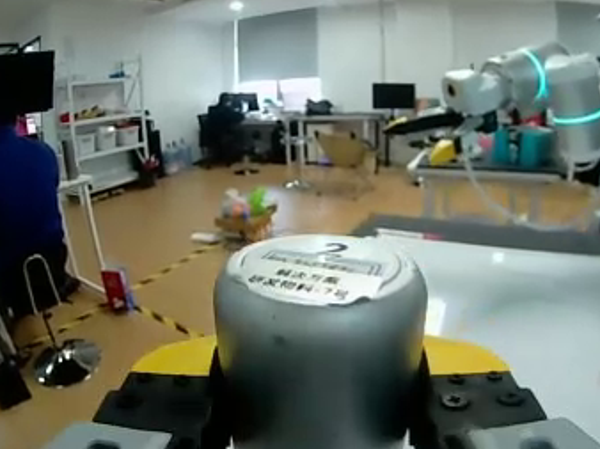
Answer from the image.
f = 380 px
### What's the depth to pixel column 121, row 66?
4.40 m.

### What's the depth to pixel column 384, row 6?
4.57 m.

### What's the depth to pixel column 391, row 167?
5.20 m.

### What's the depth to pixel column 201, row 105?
5.58 m.

